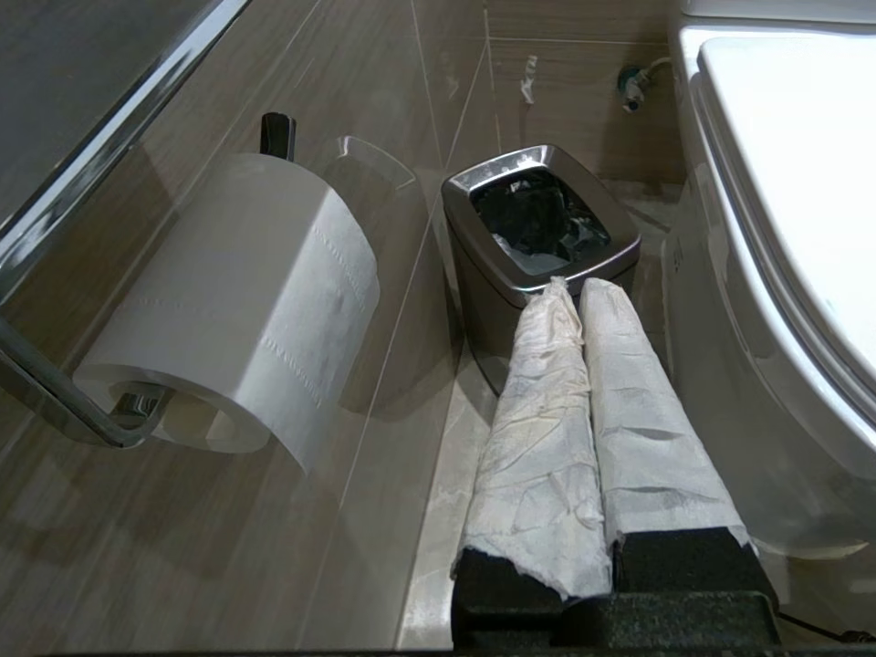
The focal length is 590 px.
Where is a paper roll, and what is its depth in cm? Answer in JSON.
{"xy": [236, 301], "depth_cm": 19.8}
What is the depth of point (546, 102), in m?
1.01
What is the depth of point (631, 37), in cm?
90.1
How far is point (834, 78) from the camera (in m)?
0.54
